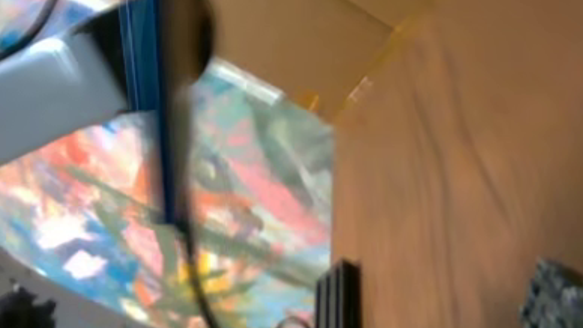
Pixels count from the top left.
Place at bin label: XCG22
- The point at (57,106) — depth?
- 26.8 cm
- Looking at this photo, what's the depth of the point at (39,268)?
- 120.4 cm
- Which of the point at (83,101) and the point at (445,115) is at the greater distance from the camera?
- the point at (445,115)
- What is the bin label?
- XCG22
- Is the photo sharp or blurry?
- Blurry overall
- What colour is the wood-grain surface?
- The wood-grain surface is brown.
- Depth to the spot at pixel (151,65), please.
- 11.2 cm
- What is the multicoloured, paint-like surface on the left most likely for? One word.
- Decoration
